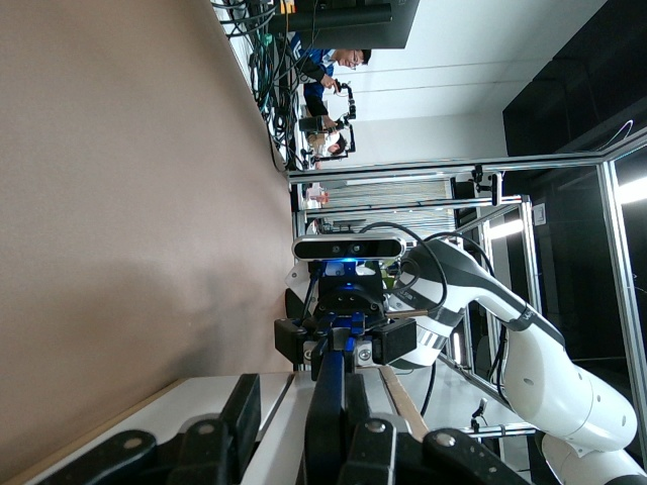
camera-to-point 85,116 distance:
27.4 cm
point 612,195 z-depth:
143.6 cm
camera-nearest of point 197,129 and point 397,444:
point 397,444
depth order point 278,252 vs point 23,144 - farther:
point 278,252
